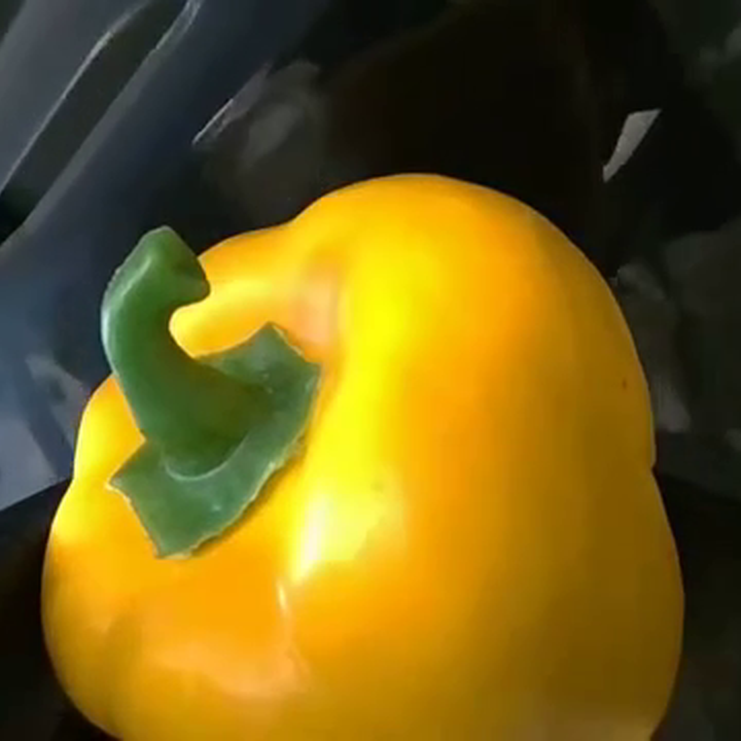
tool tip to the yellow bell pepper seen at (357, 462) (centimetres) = 4.9
